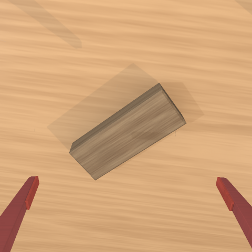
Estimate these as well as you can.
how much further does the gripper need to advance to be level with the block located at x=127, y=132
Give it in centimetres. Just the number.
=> 5.8
